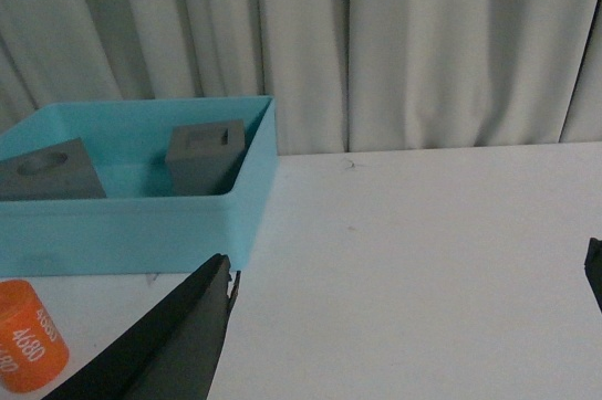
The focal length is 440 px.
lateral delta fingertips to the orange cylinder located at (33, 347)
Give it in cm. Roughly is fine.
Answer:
left 26
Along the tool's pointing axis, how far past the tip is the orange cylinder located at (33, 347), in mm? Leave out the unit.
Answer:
144
